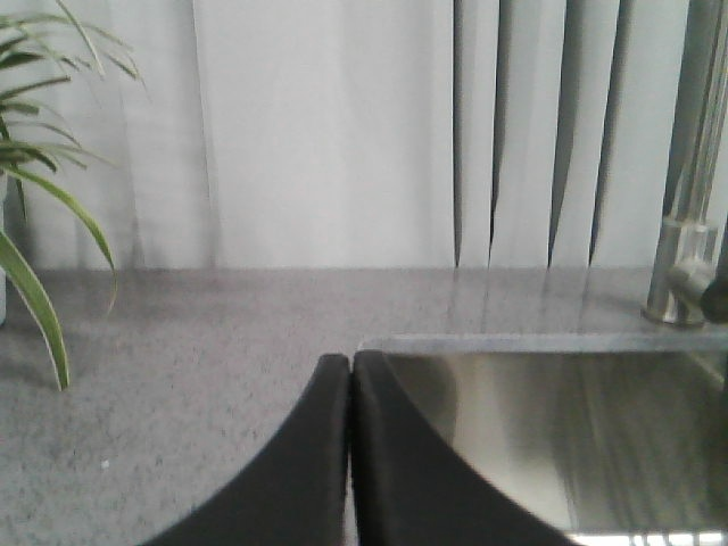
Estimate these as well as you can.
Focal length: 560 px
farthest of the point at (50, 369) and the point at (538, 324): The point at (538, 324).
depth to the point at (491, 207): 25.3 in.
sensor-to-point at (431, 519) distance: 2.4 in.
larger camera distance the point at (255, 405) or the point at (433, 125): The point at (433, 125).
